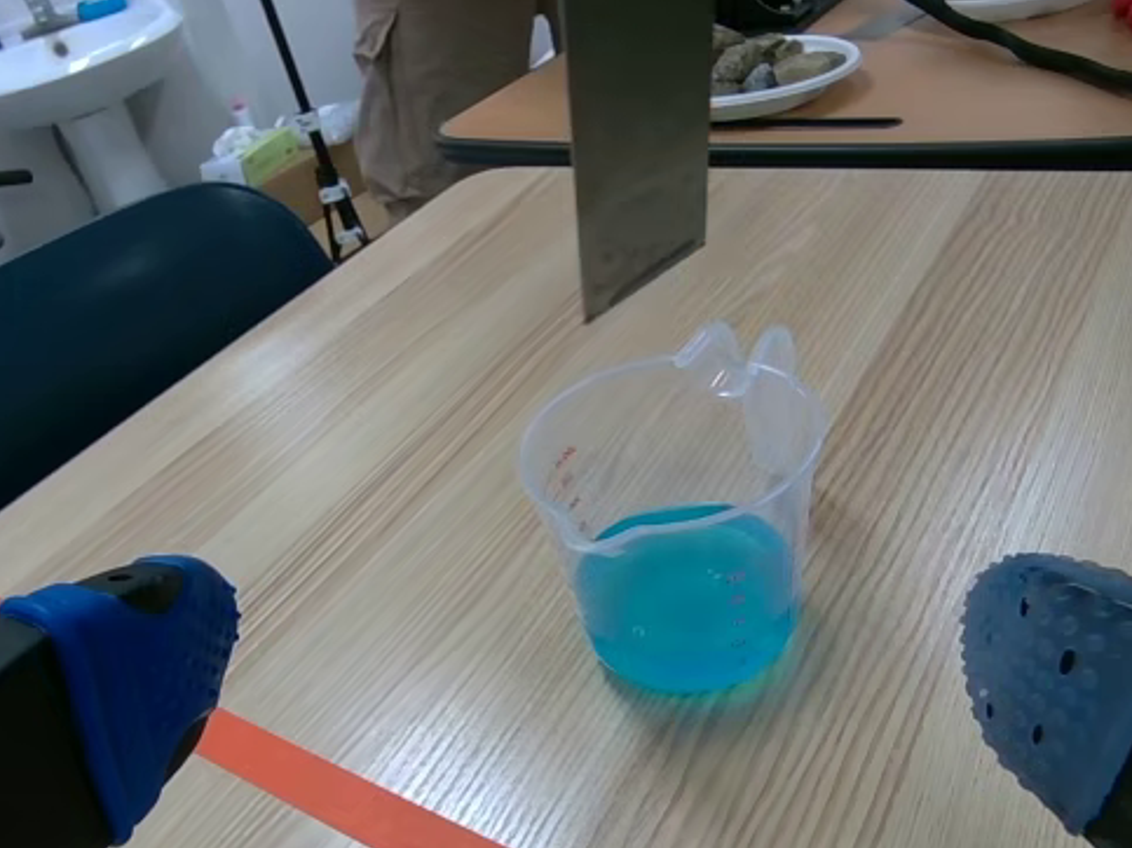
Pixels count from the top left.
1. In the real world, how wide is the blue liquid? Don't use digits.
Three inches
